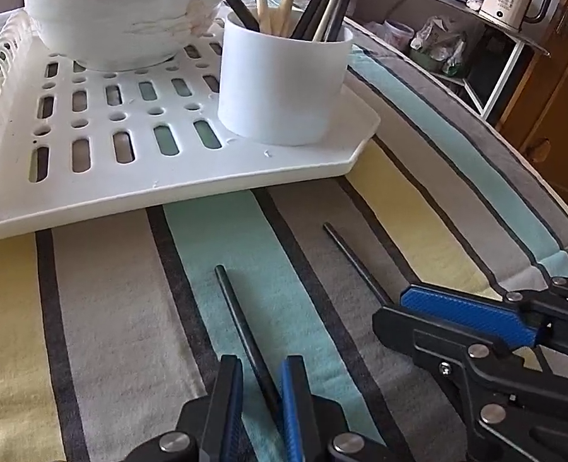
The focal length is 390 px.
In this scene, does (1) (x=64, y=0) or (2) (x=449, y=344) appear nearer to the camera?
(2) (x=449, y=344)

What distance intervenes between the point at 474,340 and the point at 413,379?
0.121 feet

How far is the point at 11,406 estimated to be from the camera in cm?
9.7

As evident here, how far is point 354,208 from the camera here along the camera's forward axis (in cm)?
20.2

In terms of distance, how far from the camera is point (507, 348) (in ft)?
0.351

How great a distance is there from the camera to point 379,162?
0.784ft

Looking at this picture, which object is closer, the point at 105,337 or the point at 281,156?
the point at 105,337

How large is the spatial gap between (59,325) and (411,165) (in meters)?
0.224

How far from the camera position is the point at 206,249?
0.529ft

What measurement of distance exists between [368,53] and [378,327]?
343mm

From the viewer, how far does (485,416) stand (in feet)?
0.265

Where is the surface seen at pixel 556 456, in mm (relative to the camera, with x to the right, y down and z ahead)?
(64, 49, 61)

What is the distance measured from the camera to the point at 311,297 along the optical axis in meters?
0.157

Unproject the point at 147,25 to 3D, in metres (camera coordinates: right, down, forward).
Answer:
(-0.082, -0.129, 0.206)

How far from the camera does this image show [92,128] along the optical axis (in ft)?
0.640

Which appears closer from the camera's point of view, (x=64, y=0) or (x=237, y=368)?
(x=237, y=368)

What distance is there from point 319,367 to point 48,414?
98 mm

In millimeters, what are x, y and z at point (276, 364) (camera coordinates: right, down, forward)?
(-3, 47, 133)

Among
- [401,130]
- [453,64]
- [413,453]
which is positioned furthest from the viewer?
[453,64]

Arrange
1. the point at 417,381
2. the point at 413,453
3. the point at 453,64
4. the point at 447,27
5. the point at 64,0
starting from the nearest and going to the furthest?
1. the point at 413,453
2. the point at 417,381
3. the point at 64,0
4. the point at 447,27
5. the point at 453,64

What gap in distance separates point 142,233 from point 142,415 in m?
0.079

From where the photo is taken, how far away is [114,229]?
158 millimetres

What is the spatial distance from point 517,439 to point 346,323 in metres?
0.087
